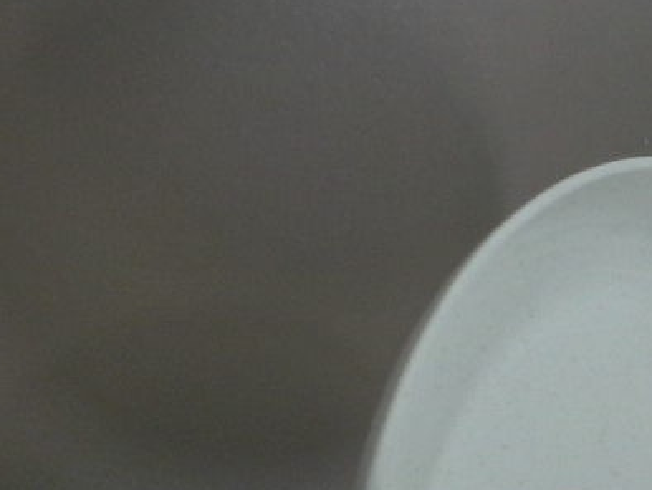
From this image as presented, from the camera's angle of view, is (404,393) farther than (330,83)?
No

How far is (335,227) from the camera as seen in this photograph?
0.988ft

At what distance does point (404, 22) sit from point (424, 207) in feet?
0.250

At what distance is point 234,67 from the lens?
28.2 centimetres

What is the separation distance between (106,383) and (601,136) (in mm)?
240

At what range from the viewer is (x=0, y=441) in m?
0.255

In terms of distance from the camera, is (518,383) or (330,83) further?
(330,83)

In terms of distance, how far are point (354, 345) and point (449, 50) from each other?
0.418 ft

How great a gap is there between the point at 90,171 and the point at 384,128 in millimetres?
117

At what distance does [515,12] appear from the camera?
0.332 m

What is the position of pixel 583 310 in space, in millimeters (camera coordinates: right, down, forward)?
(66, 17, 203)

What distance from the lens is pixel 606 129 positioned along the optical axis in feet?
1.164

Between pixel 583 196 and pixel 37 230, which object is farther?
pixel 37 230

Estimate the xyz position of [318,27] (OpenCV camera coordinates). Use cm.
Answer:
(-0.3, -8.5, 29.5)

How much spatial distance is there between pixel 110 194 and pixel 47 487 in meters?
0.101

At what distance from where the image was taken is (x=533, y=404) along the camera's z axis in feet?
0.642

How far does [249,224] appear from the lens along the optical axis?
0.287m

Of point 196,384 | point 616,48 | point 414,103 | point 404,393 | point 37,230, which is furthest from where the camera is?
point 616,48

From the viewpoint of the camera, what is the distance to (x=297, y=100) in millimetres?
292

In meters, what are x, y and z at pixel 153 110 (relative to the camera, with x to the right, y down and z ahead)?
(-0.062, -0.048, 0.270)

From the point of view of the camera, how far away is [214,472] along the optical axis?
11.24 inches

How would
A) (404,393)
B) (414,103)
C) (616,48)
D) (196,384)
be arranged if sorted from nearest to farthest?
(404,393) < (196,384) < (414,103) < (616,48)

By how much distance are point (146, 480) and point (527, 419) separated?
0.474 feet
